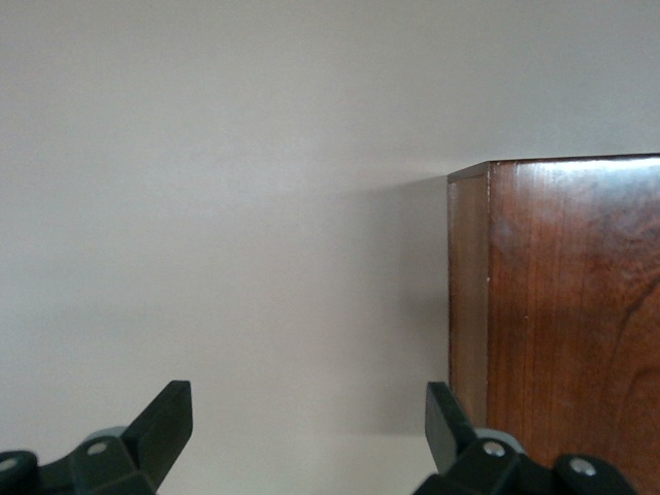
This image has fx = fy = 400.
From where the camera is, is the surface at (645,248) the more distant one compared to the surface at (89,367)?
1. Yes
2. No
2

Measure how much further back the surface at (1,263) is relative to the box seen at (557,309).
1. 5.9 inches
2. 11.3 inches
2

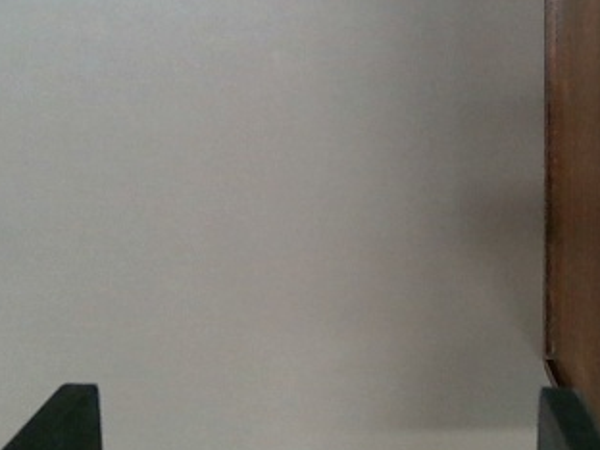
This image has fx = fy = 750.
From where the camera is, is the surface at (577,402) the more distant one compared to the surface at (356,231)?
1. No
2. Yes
1

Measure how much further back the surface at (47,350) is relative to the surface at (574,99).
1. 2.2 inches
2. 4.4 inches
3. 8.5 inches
3

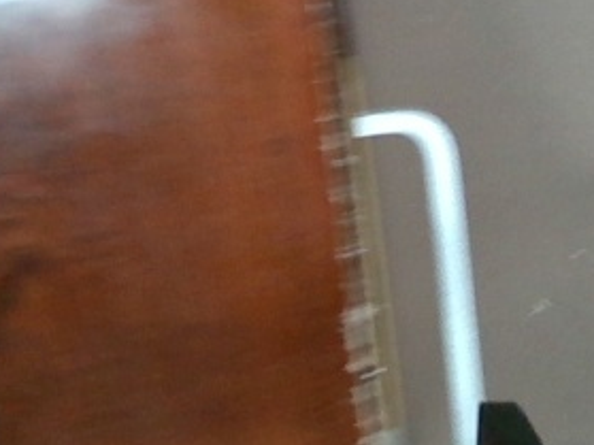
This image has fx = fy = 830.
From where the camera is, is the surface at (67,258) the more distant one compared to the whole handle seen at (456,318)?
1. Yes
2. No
2

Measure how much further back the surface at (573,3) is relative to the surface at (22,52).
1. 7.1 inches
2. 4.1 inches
1

